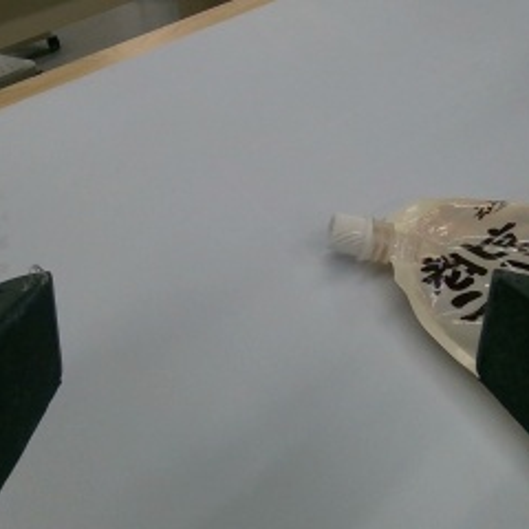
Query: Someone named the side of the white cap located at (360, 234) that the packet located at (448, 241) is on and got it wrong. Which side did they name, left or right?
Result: left
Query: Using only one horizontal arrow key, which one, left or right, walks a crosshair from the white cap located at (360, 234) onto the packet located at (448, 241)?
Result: right
